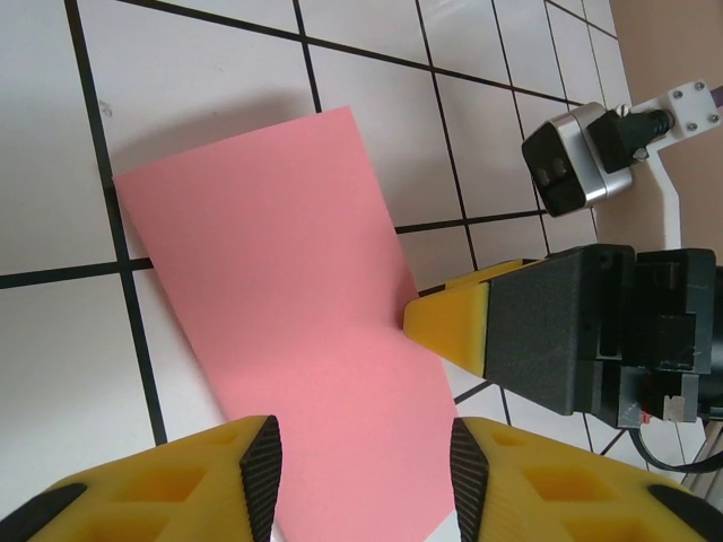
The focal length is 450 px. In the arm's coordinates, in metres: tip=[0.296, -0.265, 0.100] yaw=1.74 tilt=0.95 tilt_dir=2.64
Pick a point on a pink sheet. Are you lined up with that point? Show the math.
Pink sheet: pixel (271, 294)
Going straight down, the gripper lands at: (198, 411)
Error right in the image ~ 0.018 m
Error up in the image ~ 0.044 m
Image right, in the arm's axes = (cos(yaw), sin(yaw)) = (cos(1.74), sin(1.74)) = (-0.168, 0.986)
Image up, in the arm's axes = (-sin(yaw), cos(yaw)) = (-0.986, -0.168)
Move = error right * image right + error up * image up = 0.018 * (-0.168, 0.986) + 0.044 * (-0.986, -0.168) = (-0.046, 0.010) m
New position = tip + move = (0.296, -0.265) + (-0.046, 0.010) = (0.250, -0.255) m
Distance to move = sqrt((-0.046)**2 + 0.010**2) = 0.047 m
Lined up (within 0.02 m)? 0.047 >= 0.02, so no
